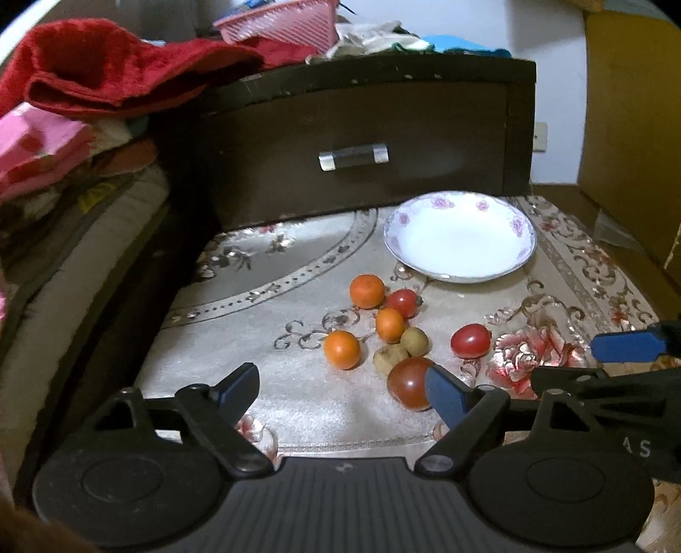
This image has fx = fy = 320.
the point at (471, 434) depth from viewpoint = 0.068 metres
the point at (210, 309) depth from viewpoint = 0.358 metres
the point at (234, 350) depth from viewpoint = 0.307 metres
